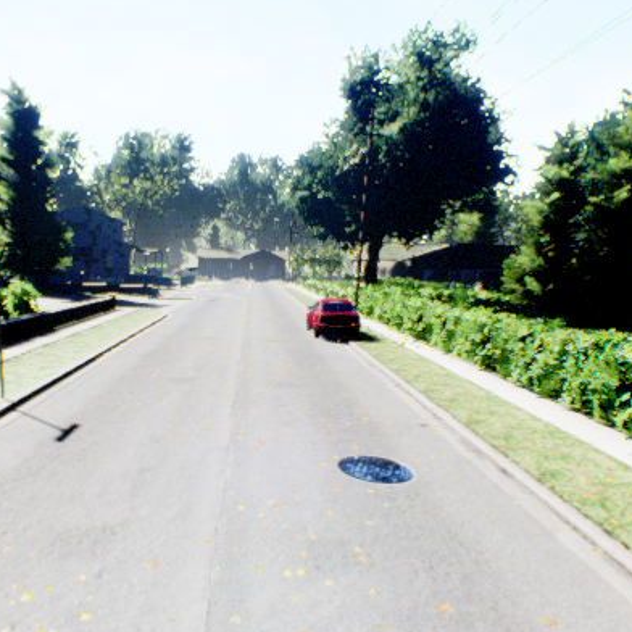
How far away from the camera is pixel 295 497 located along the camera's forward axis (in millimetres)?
6624

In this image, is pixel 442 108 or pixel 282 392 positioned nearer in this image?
pixel 282 392

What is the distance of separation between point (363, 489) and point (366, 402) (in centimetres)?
507

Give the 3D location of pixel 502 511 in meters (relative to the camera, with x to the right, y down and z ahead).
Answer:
(2.38, 2.59, 6.89)

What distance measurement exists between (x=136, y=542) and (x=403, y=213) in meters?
49.8

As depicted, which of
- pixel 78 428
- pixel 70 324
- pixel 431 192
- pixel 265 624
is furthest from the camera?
pixel 431 192

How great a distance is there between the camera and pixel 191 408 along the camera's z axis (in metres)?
10.4

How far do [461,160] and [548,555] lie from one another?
185 ft

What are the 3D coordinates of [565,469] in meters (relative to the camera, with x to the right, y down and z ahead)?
(3.78, 2.44, 8.41)

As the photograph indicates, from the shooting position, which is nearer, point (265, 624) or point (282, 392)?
point (265, 624)

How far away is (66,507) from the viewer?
224 inches

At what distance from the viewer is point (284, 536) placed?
559cm

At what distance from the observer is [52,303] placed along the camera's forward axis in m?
31.8

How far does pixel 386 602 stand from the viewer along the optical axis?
4612 millimetres

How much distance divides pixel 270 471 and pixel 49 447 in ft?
11.7

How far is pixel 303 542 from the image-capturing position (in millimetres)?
5500

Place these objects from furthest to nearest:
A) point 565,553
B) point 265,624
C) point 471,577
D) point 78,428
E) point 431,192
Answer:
point 431,192 > point 78,428 > point 565,553 > point 471,577 > point 265,624

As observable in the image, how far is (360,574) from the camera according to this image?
16.4ft

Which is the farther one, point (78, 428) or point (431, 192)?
point (431, 192)

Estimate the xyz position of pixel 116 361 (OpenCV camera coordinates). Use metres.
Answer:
(-6.00, 1.39, 14.72)

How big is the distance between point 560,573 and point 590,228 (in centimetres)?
3717

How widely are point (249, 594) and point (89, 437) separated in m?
4.92

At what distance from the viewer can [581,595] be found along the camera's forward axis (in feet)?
16.9
